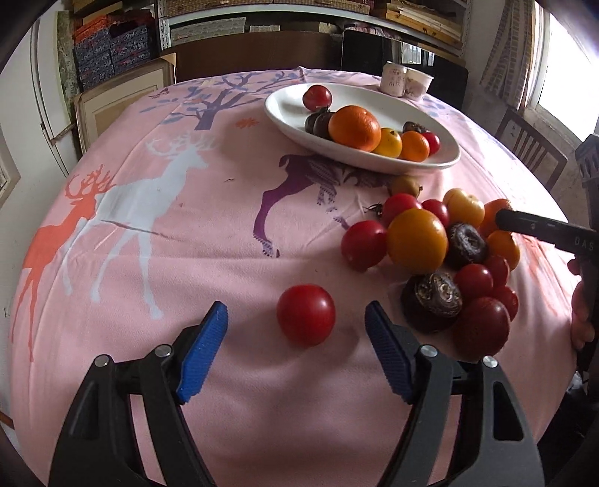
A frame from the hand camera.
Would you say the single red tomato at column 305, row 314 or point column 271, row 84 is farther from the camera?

point column 271, row 84

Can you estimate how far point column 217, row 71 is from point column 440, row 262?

approximately 1285 mm

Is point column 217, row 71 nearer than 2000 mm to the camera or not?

yes

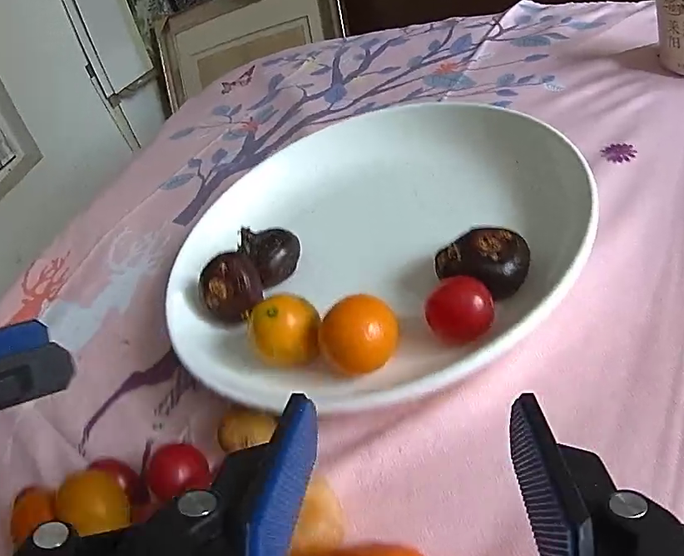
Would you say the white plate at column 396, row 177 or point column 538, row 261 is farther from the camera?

the white plate at column 396, row 177

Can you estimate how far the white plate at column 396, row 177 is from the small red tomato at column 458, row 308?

approximately 161 mm

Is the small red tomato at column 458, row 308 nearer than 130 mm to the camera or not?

no

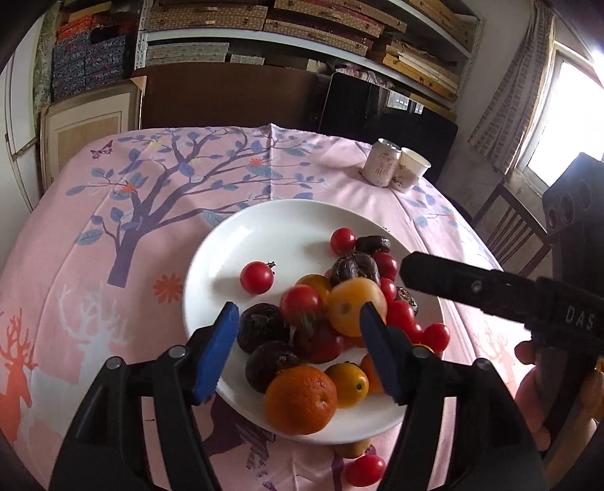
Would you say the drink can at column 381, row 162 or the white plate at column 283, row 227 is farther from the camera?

the drink can

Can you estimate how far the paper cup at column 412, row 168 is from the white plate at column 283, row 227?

approximately 329 mm

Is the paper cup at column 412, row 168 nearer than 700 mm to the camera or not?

yes

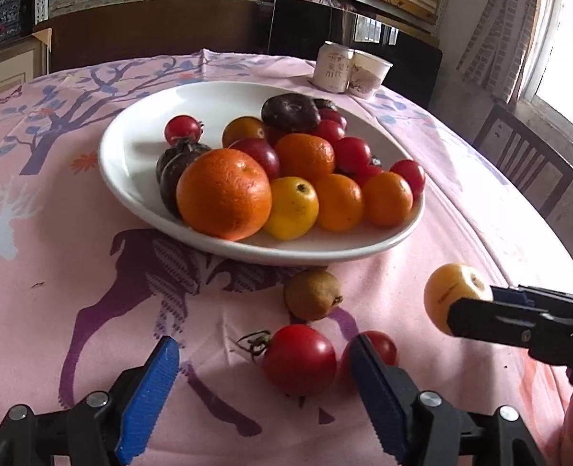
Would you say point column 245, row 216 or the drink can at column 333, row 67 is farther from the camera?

the drink can at column 333, row 67

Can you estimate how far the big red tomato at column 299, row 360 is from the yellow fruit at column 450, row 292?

approximately 79 mm

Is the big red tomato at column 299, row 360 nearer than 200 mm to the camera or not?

yes

